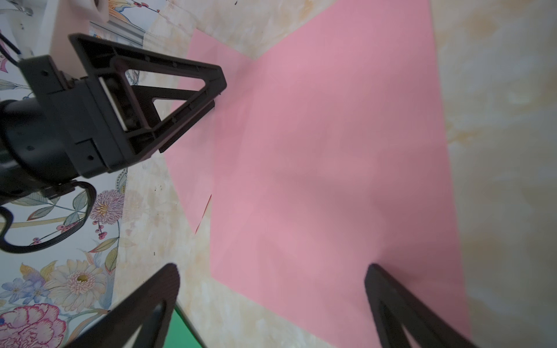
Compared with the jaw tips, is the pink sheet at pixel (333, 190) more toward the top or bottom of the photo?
Top.

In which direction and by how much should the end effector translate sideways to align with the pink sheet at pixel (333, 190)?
1.4 inches right.

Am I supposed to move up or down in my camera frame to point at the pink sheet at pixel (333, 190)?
Up.

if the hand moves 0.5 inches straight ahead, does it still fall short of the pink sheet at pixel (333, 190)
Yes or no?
Yes.

